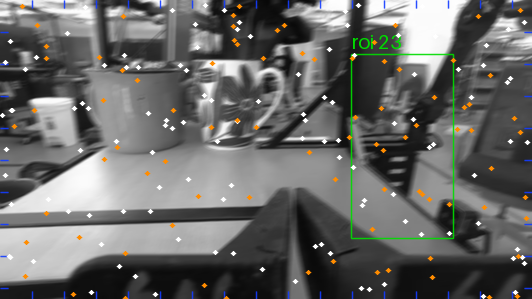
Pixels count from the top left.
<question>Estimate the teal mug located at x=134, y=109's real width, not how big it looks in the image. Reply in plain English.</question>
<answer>I'd estimate 10.8 cm.</answer>
